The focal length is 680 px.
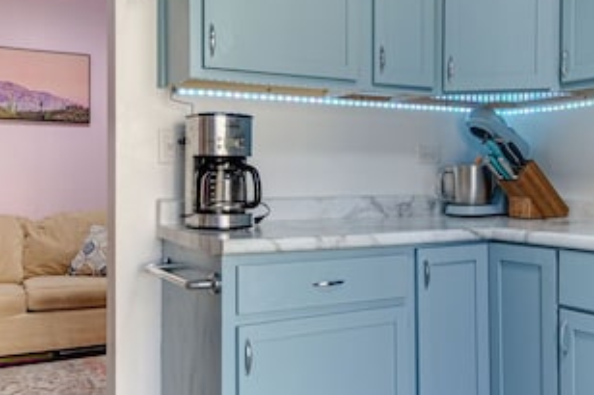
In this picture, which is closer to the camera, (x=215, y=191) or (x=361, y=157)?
(x=215, y=191)

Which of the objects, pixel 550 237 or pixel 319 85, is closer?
pixel 550 237

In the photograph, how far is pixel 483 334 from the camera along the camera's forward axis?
7.19ft

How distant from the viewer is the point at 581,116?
8.68 feet

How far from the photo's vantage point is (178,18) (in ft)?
7.29

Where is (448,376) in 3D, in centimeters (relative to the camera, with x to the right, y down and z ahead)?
(49, 57, 214)

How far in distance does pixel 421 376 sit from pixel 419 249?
399 mm

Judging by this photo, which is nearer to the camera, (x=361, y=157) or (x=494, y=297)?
(x=494, y=297)

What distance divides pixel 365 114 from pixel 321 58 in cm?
51

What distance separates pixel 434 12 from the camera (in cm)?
250

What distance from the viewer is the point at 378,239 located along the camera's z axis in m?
1.99

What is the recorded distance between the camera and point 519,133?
9.59 feet

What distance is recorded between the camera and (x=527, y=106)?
2.84m

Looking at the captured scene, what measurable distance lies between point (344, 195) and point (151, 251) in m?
0.78

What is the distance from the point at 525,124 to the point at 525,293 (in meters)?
1.10

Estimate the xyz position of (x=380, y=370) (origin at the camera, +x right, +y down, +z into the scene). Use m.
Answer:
(0.26, 0.52, 2.03)

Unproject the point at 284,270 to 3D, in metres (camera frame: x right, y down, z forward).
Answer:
(-0.03, 0.20, 1.89)

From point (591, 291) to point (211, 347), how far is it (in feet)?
3.52

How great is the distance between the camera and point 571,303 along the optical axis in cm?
190

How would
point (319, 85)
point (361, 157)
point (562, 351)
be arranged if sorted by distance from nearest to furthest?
point (562, 351) < point (319, 85) < point (361, 157)

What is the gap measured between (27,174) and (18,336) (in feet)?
4.45

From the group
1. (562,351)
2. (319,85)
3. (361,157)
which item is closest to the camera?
(562,351)

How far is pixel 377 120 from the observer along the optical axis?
2770 millimetres
